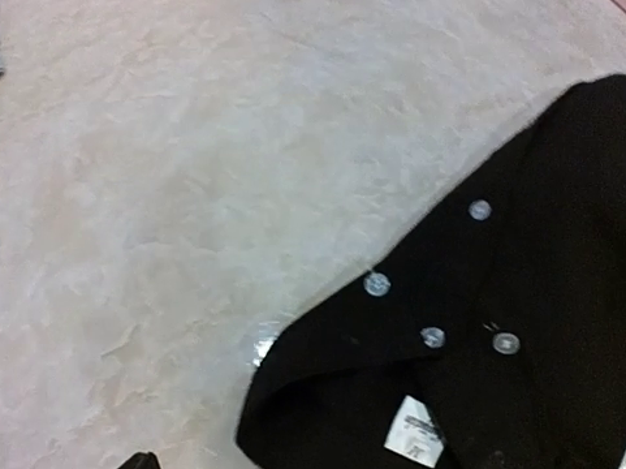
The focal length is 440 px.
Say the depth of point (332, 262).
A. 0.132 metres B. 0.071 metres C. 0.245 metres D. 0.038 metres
C
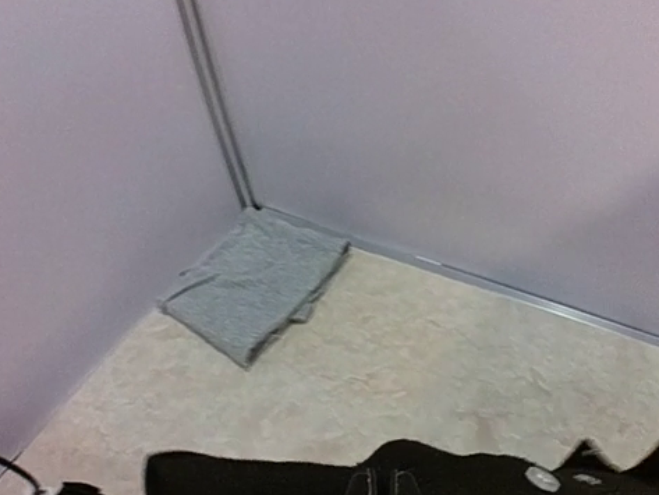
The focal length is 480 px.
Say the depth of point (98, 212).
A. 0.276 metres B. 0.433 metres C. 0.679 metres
C
